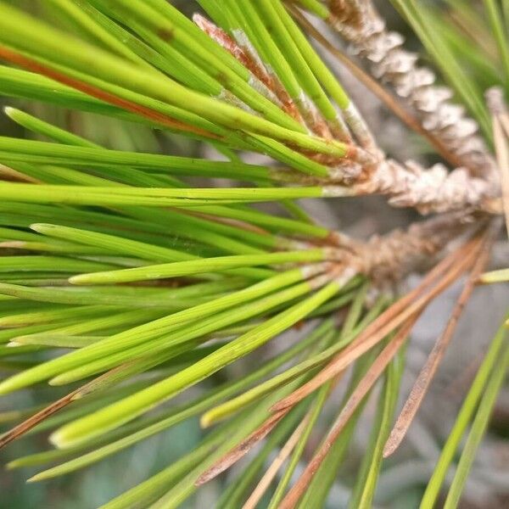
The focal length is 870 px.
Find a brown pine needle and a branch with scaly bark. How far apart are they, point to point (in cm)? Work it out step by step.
Brown pine needle: at (438, 349), depth ≈ 13.6 cm
Branch with scaly bark: at (382, 170), depth ≈ 14.2 cm
Gap across the image ≈ 3.0 cm
Depth gap = 14.2 − 13.6 = 0.6 cm
Distance = √(gap across the image² + depth gap²) = √(3.0² + 0.6²) = 3.1 cm
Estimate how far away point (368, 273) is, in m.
0.165
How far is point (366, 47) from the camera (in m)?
0.142
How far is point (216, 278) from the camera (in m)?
0.147
